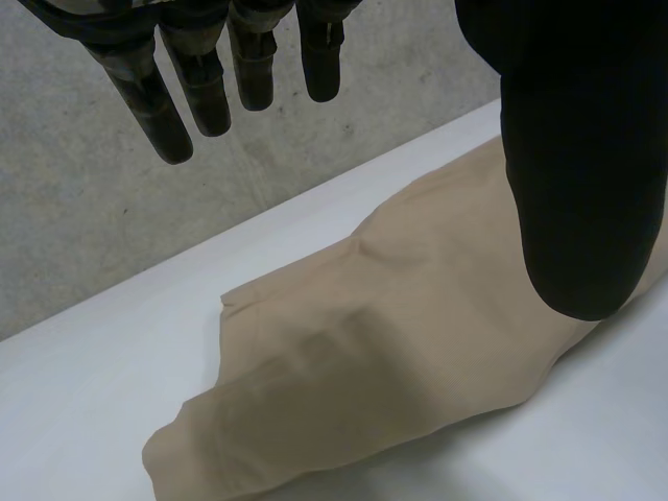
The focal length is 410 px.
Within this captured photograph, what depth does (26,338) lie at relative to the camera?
58.8cm

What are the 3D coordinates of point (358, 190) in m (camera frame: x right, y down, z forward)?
(0.040, -0.109, 0.706)

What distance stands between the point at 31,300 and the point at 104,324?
152 millimetres

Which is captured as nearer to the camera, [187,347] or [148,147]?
[187,347]

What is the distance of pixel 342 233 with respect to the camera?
0.599 m

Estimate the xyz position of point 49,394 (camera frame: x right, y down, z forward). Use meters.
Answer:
(-0.325, 0.160, 0.463)

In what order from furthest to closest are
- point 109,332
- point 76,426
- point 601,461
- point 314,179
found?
1. point 314,179
2. point 109,332
3. point 76,426
4. point 601,461

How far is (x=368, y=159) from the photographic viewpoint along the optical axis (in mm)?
816

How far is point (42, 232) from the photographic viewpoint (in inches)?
23.76

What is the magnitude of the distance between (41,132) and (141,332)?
1.073 ft

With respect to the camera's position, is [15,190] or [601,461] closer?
[601,461]

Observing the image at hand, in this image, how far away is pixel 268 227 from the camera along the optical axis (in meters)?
0.687

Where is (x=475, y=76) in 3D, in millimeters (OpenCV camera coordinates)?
(306, -387, 887)

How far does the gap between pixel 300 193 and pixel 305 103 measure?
0.161 m

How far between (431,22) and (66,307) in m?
0.839

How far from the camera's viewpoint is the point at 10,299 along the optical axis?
60.4cm

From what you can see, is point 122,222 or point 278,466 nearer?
point 278,466

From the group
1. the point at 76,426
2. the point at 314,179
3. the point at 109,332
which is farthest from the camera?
the point at 314,179

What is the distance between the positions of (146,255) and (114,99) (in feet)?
0.797

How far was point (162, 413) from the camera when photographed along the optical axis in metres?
0.404

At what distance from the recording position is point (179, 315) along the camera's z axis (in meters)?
0.538

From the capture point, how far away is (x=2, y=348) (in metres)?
0.586

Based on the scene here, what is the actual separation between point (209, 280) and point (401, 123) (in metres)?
0.499
